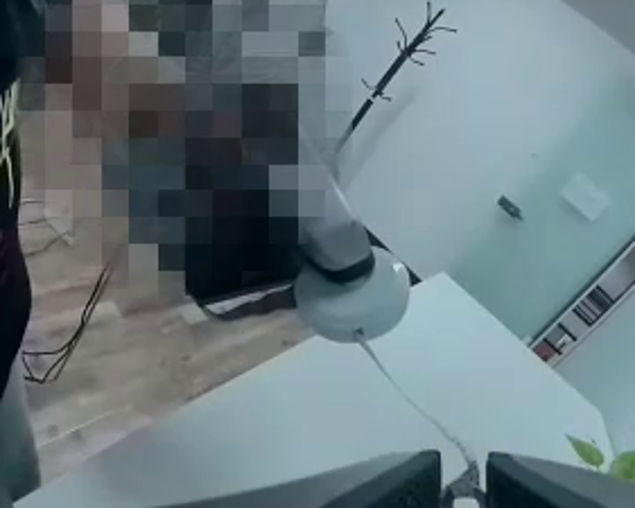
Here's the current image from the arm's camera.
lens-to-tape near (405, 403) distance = 0.4 m
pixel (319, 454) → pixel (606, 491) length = 0.3 m
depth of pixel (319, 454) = 0.3 m
